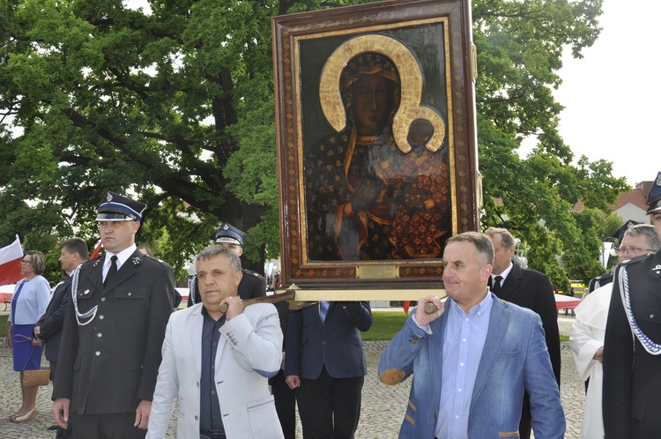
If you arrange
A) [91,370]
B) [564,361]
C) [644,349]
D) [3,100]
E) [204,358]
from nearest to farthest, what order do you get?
[644,349] → [204,358] → [91,370] → [564,361] → [3,100]

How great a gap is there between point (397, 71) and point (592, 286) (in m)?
4.62

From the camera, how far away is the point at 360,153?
4.71 meters

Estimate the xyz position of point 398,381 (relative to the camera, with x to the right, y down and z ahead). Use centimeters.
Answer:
(33, 77, 341)

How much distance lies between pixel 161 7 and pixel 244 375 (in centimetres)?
2084

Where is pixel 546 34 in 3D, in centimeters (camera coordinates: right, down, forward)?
(647, -552, 2142)

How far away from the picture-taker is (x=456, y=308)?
133 inches

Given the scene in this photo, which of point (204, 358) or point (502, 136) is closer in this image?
point (204, 358)

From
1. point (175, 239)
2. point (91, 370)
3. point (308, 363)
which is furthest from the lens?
point (175, 239)

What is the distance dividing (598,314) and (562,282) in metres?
14.7

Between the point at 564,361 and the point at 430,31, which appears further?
the point at 564,361

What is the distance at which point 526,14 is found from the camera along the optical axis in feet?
69.9

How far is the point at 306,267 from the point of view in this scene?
4809 millimetres

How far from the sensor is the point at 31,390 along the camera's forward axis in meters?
9.47

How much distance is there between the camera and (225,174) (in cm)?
1844

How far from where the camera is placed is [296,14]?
4.88 meters

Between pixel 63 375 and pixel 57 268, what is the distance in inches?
1249

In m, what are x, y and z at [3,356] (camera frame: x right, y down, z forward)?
(-7.75, 3.24, 16.95)

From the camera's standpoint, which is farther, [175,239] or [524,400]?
[175,239]

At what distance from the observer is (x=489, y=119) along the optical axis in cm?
2105

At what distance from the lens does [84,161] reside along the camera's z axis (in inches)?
818

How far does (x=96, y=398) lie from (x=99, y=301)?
2.07 ft

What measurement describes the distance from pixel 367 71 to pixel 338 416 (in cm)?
279
